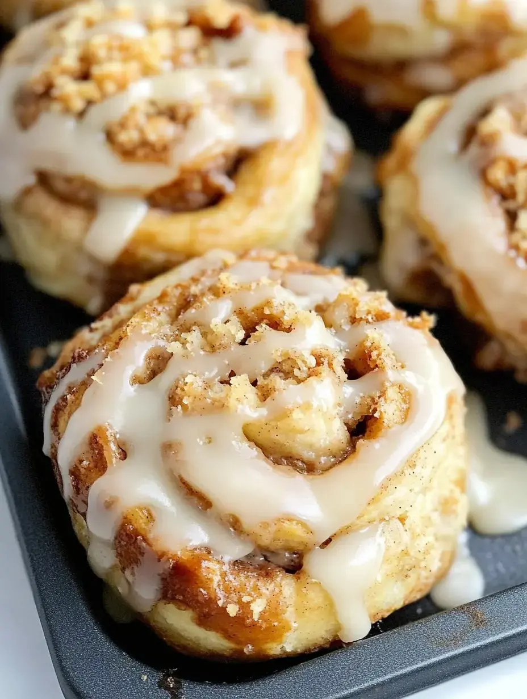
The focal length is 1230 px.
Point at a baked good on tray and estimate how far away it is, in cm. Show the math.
Location: (259, 454)
Endpoints: (56, 366), (455, 538)
Apparent size = √((455 - 56)² + (538 - 366)²) = 434 px
Real size ≈ 8.2 cm
Distance from the camera = focal length × real size / apparent size = 1230 × 8.2 / 434 = 23.2 cm
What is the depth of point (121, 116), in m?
0.283
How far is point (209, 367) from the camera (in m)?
0.237
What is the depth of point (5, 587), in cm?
25.5
